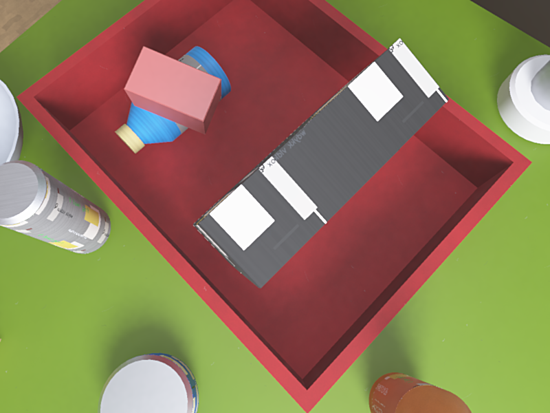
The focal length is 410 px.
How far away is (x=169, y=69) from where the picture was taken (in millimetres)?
369

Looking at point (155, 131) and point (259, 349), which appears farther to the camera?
point (155, 131)

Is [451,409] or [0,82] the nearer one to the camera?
[451,409]

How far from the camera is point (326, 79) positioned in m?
0.485

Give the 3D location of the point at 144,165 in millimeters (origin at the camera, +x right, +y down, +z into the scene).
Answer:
(-147, -46, 457)

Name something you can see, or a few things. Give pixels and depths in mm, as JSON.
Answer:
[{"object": "box", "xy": [321, 165], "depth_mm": 276}, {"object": "can", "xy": [49, 209], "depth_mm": 324}]

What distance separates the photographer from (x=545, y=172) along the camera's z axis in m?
0.452

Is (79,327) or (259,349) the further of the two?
(79,327)

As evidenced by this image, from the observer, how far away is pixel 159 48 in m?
0.483

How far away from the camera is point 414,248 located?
42.6 centimetres

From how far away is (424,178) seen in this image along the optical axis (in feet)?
1.470

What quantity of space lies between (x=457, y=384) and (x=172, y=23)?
0.491m

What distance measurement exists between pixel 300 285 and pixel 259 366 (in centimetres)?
8.9

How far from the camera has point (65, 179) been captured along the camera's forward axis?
1.497 ft

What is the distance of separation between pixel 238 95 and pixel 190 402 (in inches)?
12.99

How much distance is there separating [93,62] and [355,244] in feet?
1.102

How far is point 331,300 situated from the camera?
41.2 centimetres

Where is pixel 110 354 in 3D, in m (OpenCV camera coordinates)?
(-0.164, 0.147, 0.403)
